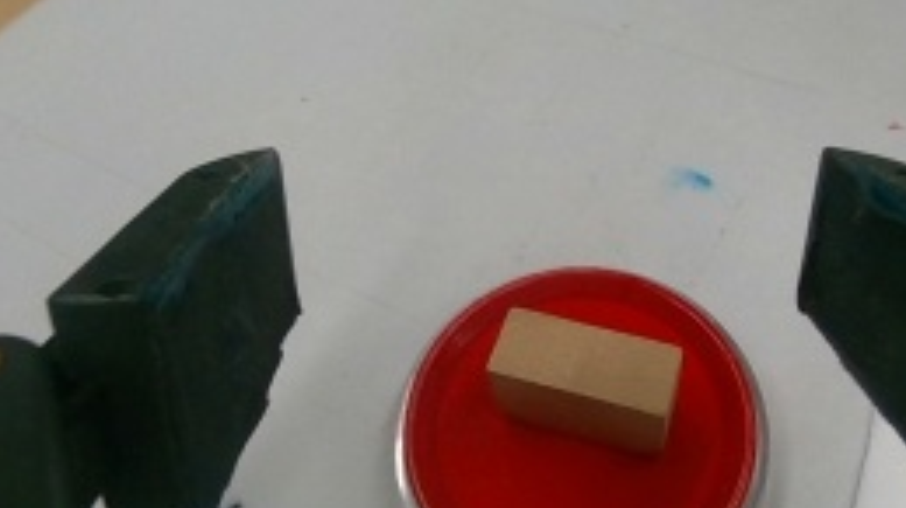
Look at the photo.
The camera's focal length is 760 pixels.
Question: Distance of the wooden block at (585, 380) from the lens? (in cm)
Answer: 14.3 centimeters

